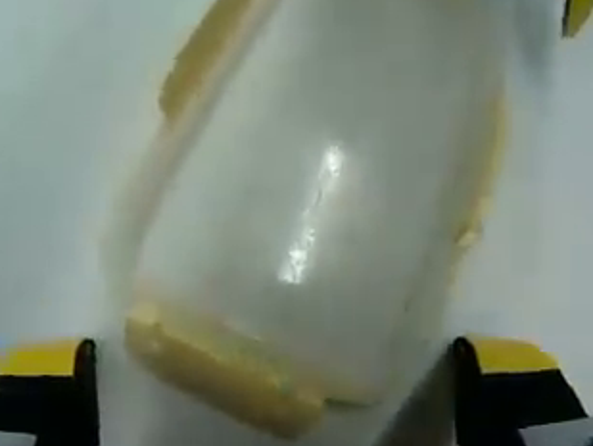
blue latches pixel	Not visible.
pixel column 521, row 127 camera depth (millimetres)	149
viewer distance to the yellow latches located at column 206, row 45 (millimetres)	152
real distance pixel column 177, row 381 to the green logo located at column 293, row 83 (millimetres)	Not in frame.
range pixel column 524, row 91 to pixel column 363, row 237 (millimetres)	100
